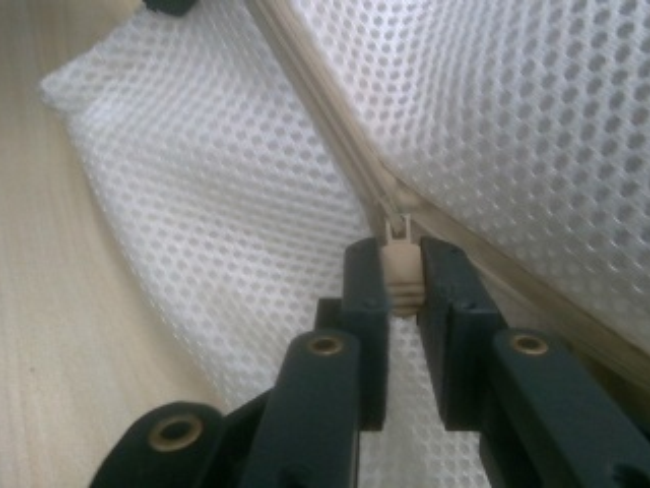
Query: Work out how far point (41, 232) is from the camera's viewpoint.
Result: ~0.158 metres
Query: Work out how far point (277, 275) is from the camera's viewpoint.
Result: ~0.107 metres
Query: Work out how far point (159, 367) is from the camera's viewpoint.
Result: ~0.138 metres
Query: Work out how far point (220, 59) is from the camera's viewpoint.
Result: ~0.105 metres
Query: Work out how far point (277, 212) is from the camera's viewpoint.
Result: ~0.105 metres
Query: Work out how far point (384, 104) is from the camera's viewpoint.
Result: ~0.096 metres
